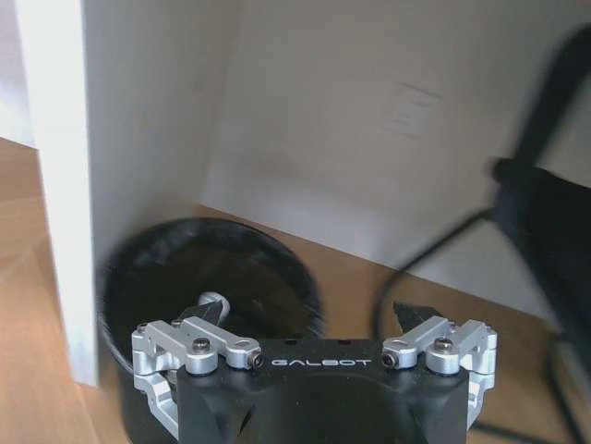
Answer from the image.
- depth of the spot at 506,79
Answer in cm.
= 64.1
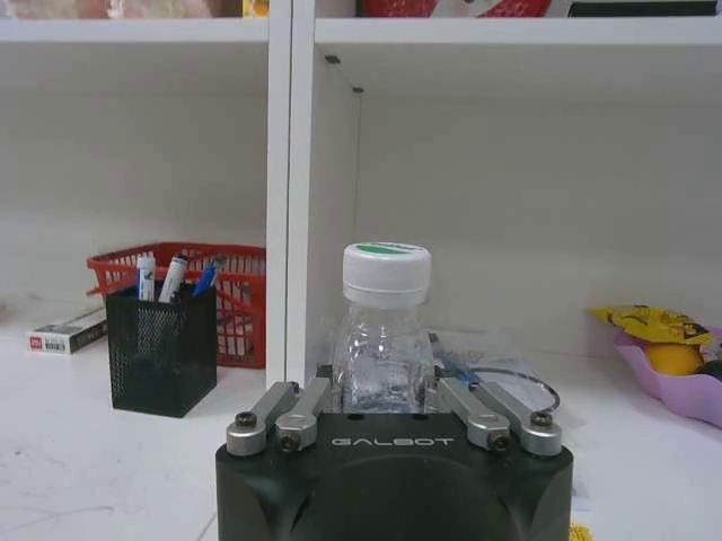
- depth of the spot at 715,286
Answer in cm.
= 55.8
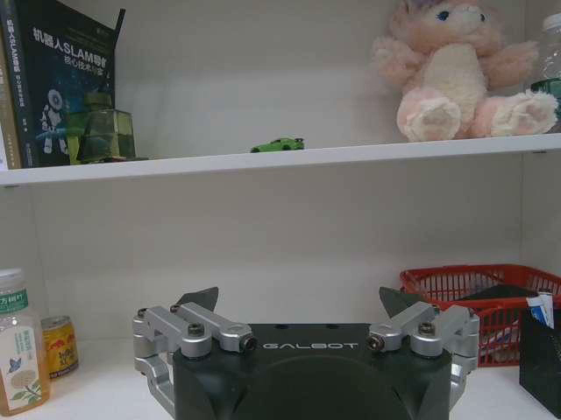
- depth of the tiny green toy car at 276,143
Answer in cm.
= 50.4
